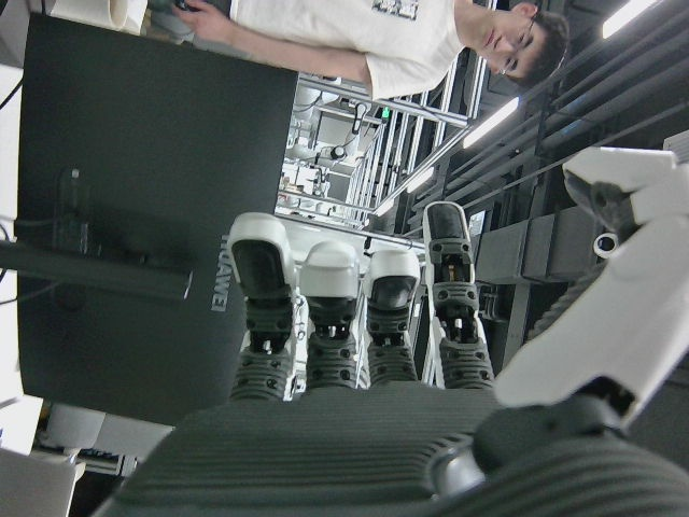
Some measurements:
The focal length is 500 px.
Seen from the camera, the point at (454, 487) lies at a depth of 9 cm.
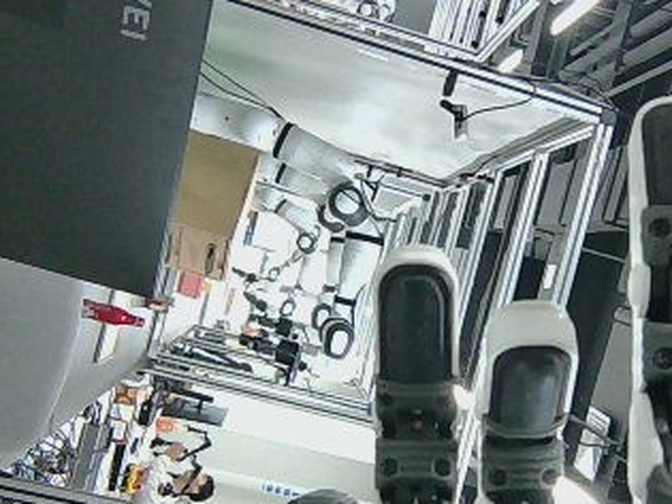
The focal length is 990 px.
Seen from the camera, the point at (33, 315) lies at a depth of 207 cm.
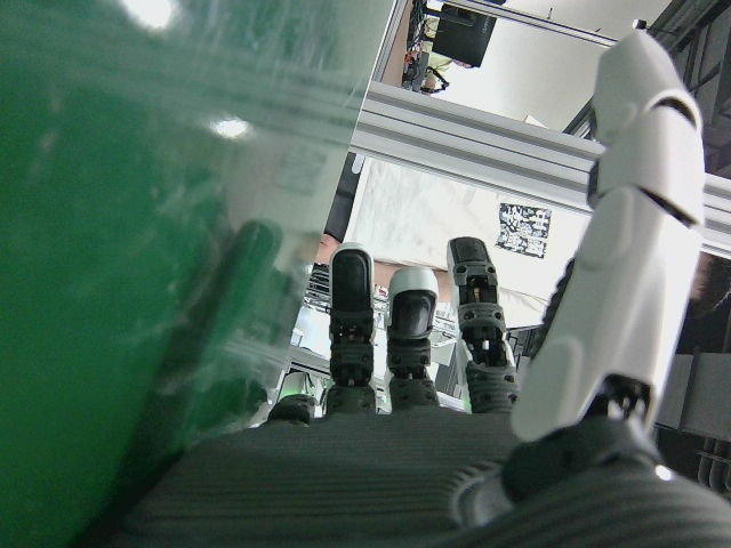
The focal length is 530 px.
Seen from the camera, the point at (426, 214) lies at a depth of 120 cm.
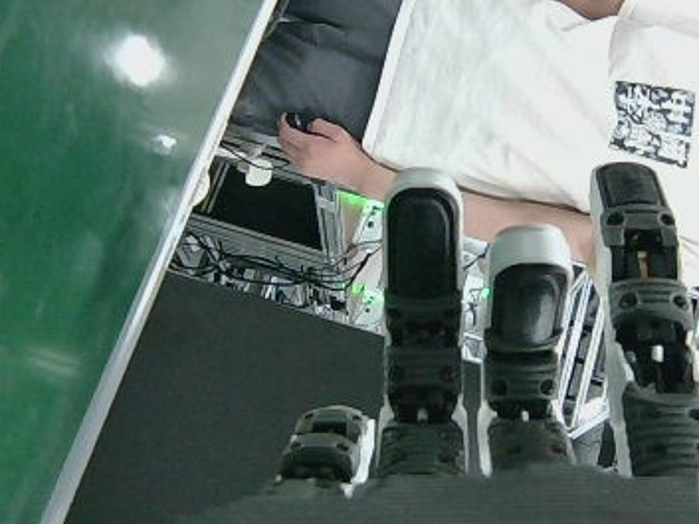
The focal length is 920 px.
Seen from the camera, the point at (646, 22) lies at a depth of 131 cm.
